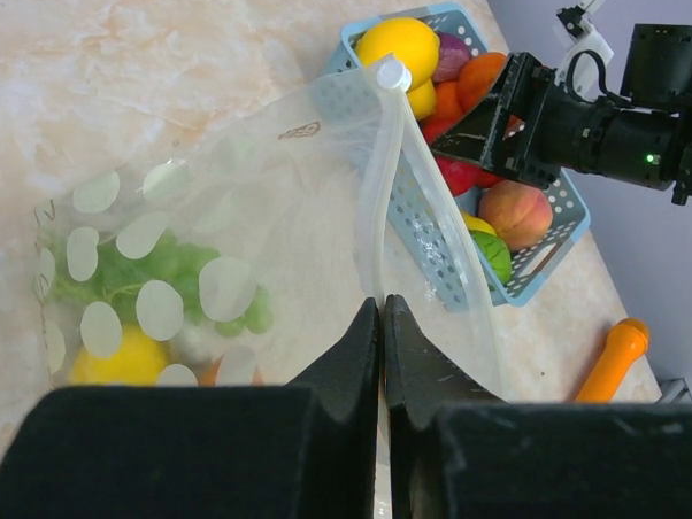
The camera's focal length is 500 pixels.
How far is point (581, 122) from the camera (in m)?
0.379
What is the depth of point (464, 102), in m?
0.522
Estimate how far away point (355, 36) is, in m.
0.441
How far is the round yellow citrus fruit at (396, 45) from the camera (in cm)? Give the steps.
Actual span: about 7.1 cm
Edges: (368, 30), (436, 67)
Span in the image = sqrt((436 - 368)^2 + (67 - 30)^2) = 77 px
Depth = focal length * actual span / span in the image = 500 * 7.1 / 77 = 46.1 cm
